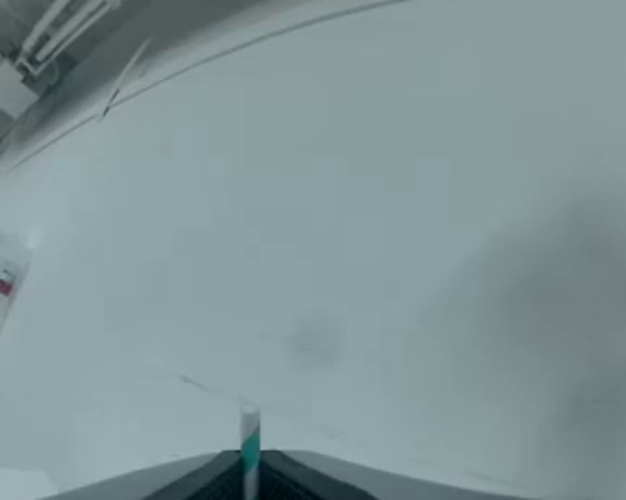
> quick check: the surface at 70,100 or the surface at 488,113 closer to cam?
The surface at 488,113.
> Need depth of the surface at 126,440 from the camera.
Around 0.493 m.
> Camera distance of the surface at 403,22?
Around 0.799 m.
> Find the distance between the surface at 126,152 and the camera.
Around 1.092 m.
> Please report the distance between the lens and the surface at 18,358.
Around 0.781 m.
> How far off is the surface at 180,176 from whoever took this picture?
Around 0.841 m.
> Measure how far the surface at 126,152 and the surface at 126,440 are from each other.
Around 1.020 m.
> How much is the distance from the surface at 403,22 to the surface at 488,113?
Around 0.427 m.
